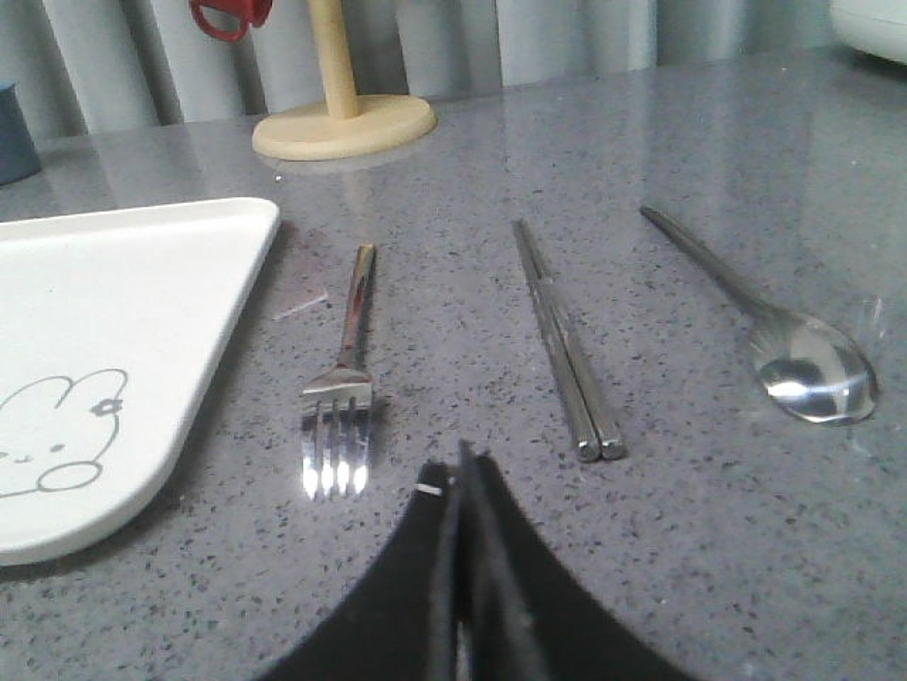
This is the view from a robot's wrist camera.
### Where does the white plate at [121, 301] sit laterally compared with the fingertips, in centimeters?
16.4 cm left

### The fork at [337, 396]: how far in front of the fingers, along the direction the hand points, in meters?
0.129 m

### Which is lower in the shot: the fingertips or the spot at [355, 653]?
The spot at [355, 653]

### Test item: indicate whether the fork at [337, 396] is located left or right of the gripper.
Left

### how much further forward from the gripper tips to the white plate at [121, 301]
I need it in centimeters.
22.4 cm

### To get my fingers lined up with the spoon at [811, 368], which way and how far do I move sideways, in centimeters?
11.8 cm right

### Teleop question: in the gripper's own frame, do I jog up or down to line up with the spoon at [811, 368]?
Down

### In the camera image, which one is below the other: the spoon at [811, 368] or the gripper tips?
The gripper tips

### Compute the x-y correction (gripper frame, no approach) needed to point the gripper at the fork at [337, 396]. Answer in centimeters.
4.4 cm left, then 4.2 cm down

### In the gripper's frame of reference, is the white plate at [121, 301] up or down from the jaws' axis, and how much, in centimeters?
3.8 cm down

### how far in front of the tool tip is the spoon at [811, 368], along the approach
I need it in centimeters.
12.0 cm

